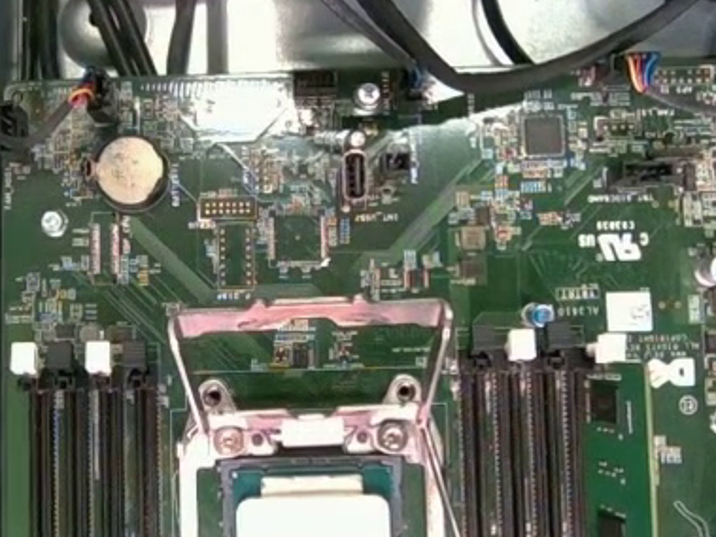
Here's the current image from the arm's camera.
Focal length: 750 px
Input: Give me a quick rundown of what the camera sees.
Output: It's a green computer motherboard seen from above, with a CPU socket at the bottom center and its metal frame raised. Memory slots run along both sides of the socket, and a battery sits at upper left. Black cables cross the metal chassis at the top.
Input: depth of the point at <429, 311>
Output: Approx. 22.3 cm.
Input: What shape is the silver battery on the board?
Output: It's a round, flat disc.
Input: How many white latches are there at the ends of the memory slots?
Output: There are four white latches.
